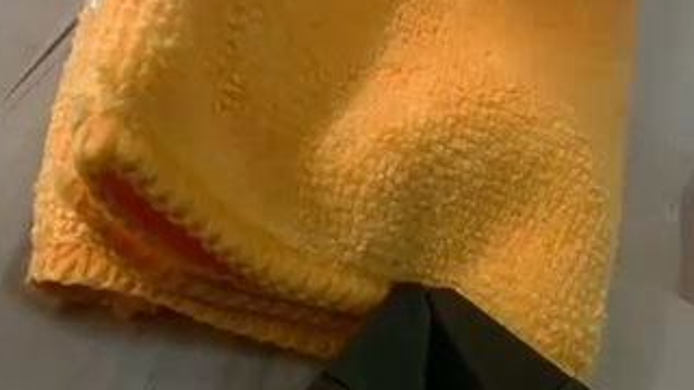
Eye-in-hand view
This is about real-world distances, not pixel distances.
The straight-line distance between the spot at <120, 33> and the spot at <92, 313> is 3.5 cm.
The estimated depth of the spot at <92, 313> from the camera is 9.0 cm.
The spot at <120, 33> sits 8.7 cm from the camera.
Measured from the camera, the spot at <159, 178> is 8.6 cm away.
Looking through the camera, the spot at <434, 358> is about 8.7 cm away.
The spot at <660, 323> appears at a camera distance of 11.9 cm.
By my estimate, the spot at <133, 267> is 9.0 cm from the camera.
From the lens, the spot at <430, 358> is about 8.6 cm away.
